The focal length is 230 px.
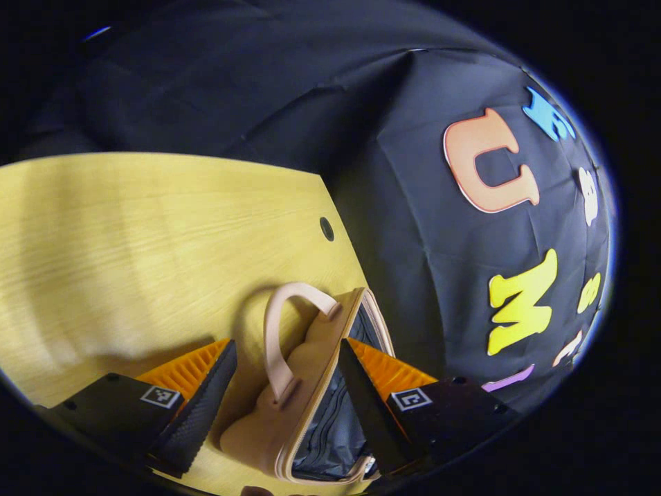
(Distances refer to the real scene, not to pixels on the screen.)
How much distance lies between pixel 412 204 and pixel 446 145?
188 mm

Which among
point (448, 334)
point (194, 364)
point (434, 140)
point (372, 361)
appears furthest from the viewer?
point (448, 334)

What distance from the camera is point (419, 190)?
453mm

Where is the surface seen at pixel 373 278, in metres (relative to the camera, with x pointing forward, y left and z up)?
(0.548, -0.111, -0.086)

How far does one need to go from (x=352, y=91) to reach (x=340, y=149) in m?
0.17

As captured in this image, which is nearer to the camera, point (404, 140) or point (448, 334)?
point (404, 140)

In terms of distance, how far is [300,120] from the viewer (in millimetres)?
440

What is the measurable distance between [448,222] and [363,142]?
28.4 centimetres

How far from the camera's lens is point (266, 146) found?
0.48 metres

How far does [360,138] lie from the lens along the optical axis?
17.52 inches

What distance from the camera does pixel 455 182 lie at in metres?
0.43

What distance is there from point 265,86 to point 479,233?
59.2 cm

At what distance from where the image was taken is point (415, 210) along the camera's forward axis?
0.47 metres

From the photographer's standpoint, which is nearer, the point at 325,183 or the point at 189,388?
the point at 189,388

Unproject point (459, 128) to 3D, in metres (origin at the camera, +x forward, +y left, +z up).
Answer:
(0.381, -0.324, 0.316)

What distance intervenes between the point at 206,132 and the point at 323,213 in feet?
1.11

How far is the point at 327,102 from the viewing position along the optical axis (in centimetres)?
40.7

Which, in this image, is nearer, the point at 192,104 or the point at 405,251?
the point at 192,104

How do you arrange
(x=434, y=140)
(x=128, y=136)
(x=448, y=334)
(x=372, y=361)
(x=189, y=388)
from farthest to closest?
1. (x=448, y=334)
2. (x=434, y=140)
3. (x=128, y=136)
4. (x=372, y=361)
5. (x=189, y=388)

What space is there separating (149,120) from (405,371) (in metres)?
0.55

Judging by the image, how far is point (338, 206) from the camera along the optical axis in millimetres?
517

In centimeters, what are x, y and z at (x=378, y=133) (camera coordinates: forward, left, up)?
(43.0, -12.1, 29.3)

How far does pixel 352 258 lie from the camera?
19.90 inches
